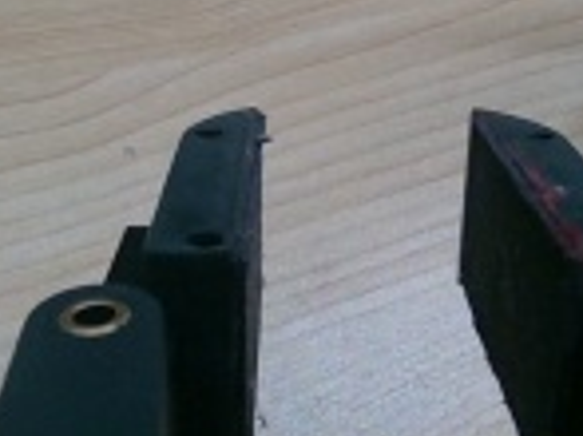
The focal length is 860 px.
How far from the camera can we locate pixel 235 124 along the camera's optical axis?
0.104 m

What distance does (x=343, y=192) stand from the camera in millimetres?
179

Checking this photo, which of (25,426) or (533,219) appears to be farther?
(533,219)

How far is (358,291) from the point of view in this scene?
0.536 ft

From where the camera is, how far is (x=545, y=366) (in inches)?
3.18

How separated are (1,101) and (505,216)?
0.131 m

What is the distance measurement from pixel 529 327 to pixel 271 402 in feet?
0.230

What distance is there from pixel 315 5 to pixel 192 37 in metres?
0.035

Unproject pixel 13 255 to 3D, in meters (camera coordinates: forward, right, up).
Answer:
(0.161, -0.051, -0.007)

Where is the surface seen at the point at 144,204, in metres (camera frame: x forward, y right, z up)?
(0.172, -0.029, 0.003)

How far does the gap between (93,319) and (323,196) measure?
0.356 ft

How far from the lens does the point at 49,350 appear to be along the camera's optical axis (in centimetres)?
6.7

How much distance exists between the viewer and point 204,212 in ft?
0.269

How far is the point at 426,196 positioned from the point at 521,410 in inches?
3.81

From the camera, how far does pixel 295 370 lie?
15.1cm

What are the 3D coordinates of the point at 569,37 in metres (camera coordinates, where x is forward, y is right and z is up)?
(0.223, 0.073, 0.048)

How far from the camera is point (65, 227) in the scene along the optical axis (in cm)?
16.6

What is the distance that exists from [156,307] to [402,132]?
0.128 m

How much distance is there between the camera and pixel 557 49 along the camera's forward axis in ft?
0.719
